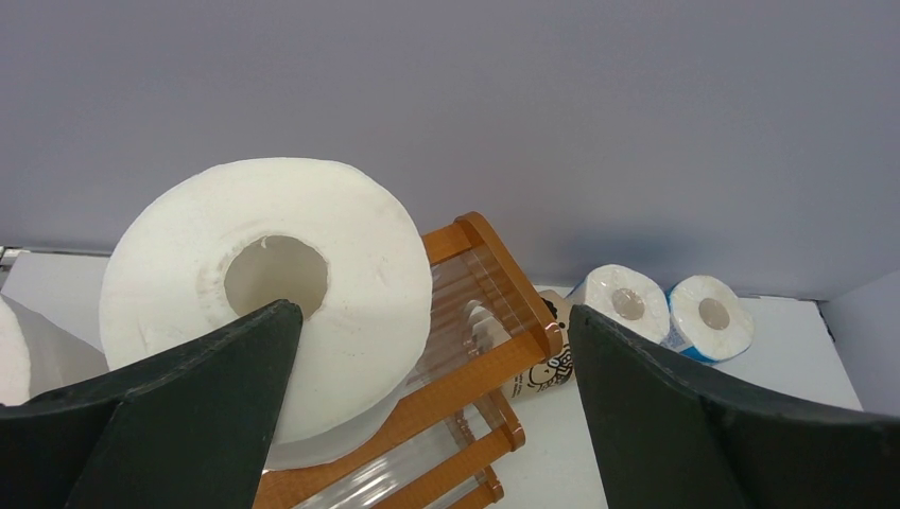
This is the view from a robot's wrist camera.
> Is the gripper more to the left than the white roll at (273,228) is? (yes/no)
no
